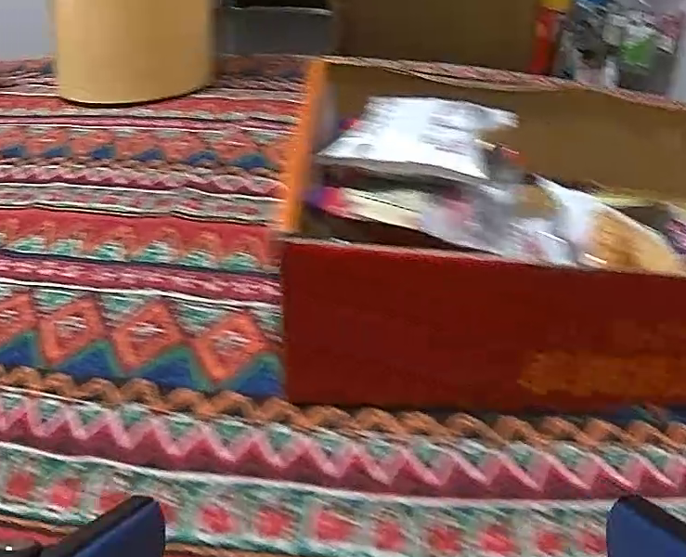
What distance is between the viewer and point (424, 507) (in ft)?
0.72

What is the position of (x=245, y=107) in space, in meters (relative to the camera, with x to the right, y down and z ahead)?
(-0.078, -0.136, 0.536)

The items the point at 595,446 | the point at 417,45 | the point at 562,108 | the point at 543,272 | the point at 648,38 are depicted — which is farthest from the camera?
the point at 648,38

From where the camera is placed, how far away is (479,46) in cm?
115.6

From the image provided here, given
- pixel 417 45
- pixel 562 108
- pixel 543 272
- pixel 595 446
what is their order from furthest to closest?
pixel 417 45 → pixel 562 108 → pixel 595 446 → pixel 543 272

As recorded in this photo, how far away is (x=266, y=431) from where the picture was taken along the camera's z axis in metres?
0.24

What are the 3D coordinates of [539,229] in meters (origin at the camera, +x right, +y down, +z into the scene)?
(0.076, -0.020, 0.263)

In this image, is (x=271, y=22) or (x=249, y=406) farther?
(x=271, y=22)

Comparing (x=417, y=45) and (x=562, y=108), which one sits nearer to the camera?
(x=562, y=108)

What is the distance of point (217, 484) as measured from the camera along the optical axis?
8.75 inches

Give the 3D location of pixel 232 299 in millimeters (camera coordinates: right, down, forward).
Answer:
(-50, 9, 314)

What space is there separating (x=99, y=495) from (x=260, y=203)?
0.22 m

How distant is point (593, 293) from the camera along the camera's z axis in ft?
0.73

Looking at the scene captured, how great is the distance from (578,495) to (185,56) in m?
0.47

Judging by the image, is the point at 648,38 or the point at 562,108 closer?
the point at 562,108

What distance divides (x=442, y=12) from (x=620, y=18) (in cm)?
105.4

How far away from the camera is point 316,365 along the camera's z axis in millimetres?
246

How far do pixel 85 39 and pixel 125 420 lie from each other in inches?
15.23

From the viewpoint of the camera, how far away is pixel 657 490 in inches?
8.90

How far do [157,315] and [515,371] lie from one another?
0.16 metres

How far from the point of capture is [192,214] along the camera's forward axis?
1.244ft

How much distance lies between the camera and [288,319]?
23.5 centimetres

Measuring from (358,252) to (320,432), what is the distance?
0.07m
